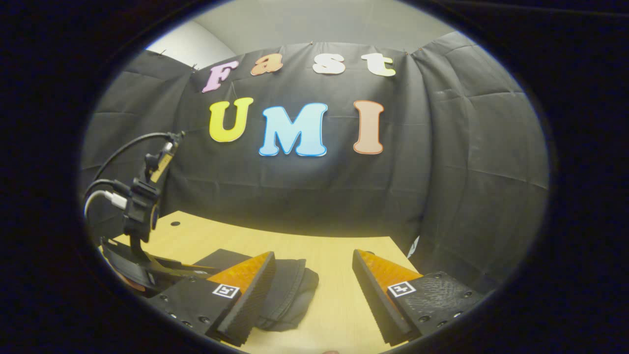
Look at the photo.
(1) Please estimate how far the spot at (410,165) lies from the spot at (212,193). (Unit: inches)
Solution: About 43.6 in, straight-line.
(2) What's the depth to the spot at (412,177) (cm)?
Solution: Around 67.3 cm.
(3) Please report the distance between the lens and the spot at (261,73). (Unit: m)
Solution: Maybe 0.731 m.
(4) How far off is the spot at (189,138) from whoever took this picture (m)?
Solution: Around 0.793 m.
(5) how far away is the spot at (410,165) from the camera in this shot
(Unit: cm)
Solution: 67.1 cm.
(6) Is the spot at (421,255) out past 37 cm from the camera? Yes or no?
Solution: yes
